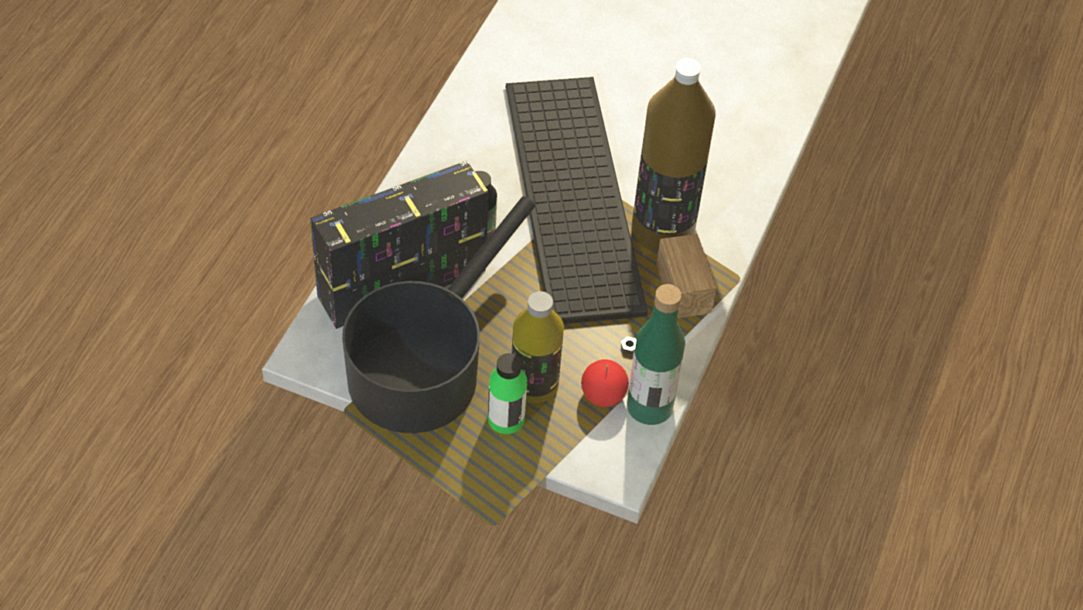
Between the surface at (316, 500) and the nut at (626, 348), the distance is three feet.
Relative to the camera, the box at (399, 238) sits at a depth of seven feet.
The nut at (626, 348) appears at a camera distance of eight feet.
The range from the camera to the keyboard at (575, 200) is eight feet.
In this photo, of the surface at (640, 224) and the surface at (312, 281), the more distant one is the surface at (312, 281).
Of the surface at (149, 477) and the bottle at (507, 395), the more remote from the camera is the surface at (149, 477).
